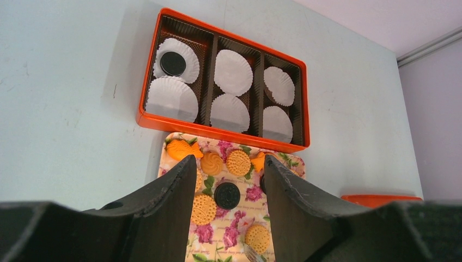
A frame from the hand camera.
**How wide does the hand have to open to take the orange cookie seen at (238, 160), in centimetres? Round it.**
5 cm

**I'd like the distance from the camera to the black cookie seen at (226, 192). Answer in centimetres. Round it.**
40 cm

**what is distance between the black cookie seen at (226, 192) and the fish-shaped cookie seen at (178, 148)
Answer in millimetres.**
110 mm

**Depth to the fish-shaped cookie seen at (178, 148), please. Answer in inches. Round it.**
15 in

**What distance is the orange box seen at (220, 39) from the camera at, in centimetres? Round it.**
45 cm

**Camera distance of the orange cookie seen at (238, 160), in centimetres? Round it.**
43 cm

